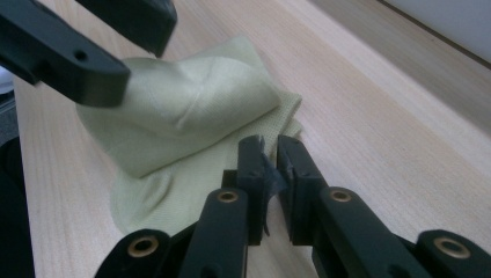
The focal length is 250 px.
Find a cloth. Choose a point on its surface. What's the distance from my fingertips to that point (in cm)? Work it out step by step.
Where the fingertips would meet: pixel (265, 153), depth ~ 11.2 cm
Cloth: pixel (203, 101), depth ~ 10.9 cm
Forward = object depth - fingertip depth = 10.9 - 11.2 = -0.3 cm
Right of the fingertips ~ -2.7 cm
Down from the fingertips ~ -2.3 cm
Total distance = sqrt(forward**2 + right**2 + down**2) = sqrt((-0.3)**2 + (-2.7)**2 + (-2.3)**2) = 3.6 cm
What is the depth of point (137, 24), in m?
0.092
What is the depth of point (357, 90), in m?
0.136
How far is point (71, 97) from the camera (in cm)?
7.5
